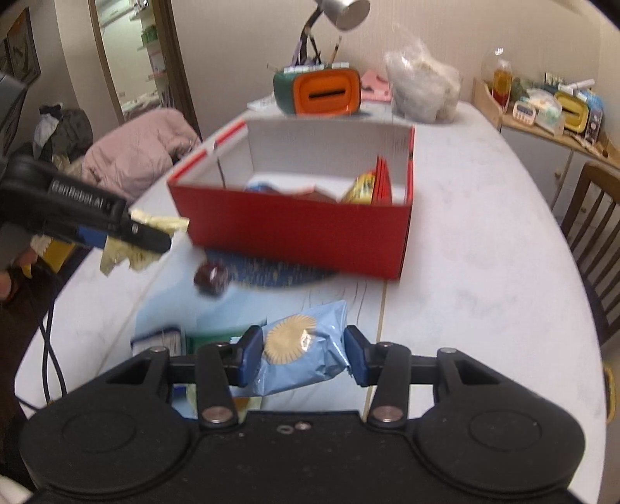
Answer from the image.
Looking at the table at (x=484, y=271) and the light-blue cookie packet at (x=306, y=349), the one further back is the table.
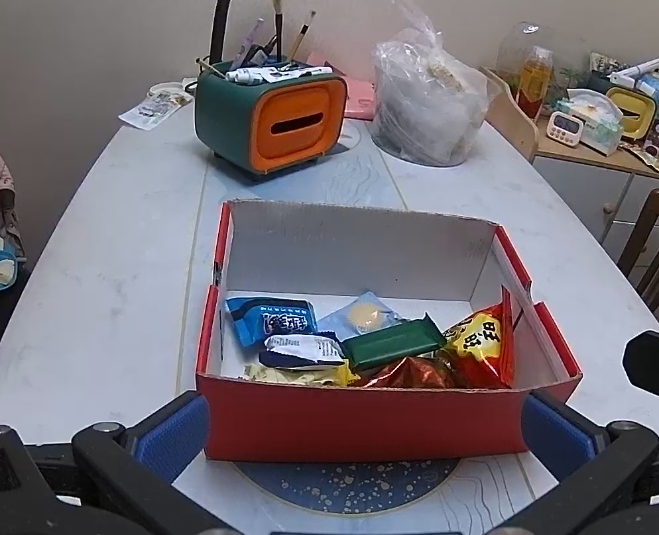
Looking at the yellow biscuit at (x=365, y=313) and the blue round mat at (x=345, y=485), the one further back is the yellow biscuit.
